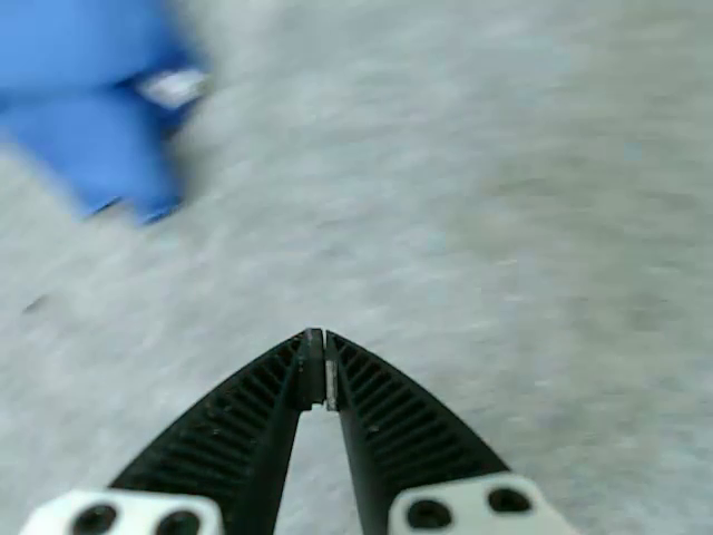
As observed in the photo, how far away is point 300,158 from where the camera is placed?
0.211m

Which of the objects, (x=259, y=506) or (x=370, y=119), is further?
(x=370, y=119)

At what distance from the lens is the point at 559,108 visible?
0.209 m

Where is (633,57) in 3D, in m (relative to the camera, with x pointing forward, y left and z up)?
(0.204, -0.117, 0.082)

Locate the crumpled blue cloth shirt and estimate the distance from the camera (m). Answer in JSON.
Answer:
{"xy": [101, 112], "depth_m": 0.191}

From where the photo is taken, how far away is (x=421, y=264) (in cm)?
22.5

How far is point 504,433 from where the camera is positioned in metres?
0.251

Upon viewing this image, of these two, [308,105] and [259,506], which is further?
[308,105]

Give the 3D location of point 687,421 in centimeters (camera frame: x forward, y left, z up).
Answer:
(25.2, -17.2, -8.0)

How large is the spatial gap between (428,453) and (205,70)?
0.566ft

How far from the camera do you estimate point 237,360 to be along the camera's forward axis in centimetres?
23.5

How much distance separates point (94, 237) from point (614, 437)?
0.863ft

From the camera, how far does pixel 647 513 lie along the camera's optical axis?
10.60 inches

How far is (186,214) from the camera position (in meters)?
0.216

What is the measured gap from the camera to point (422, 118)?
208 millimetres

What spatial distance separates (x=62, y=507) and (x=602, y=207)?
22.0cm

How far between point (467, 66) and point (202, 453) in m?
0.176
